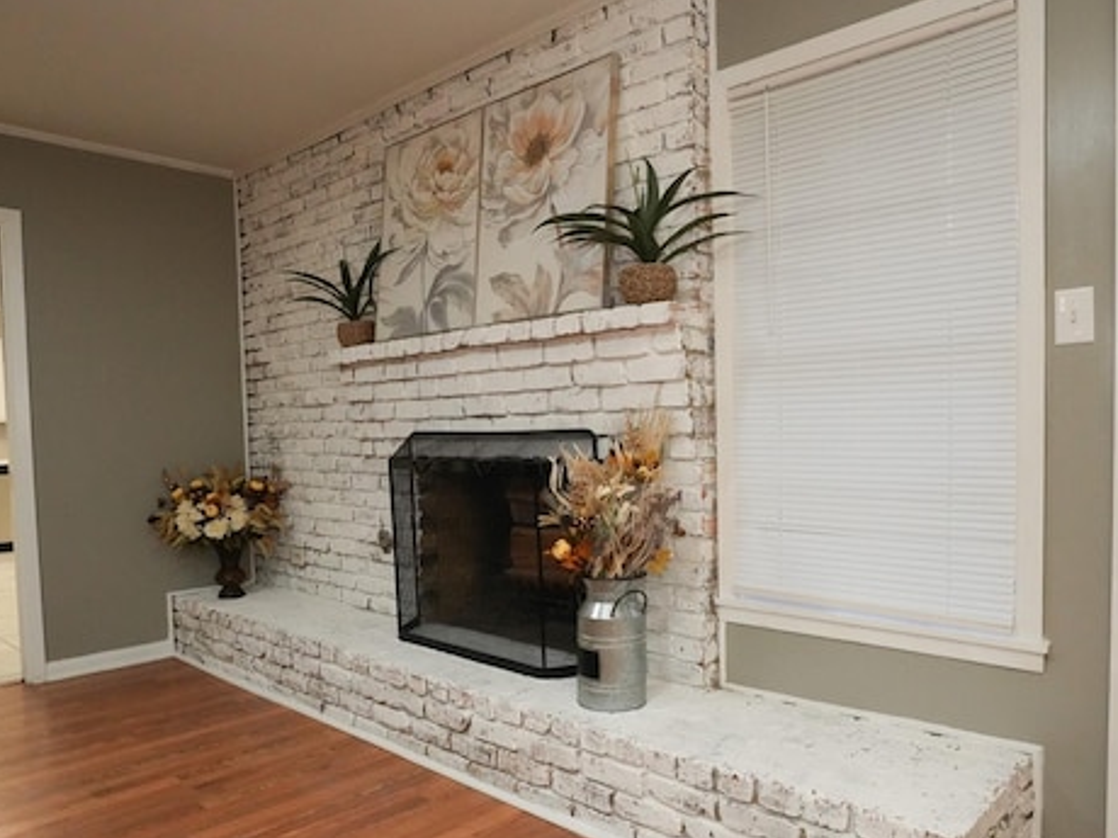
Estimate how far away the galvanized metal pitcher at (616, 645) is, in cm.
237.7
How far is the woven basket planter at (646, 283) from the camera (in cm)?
243.9
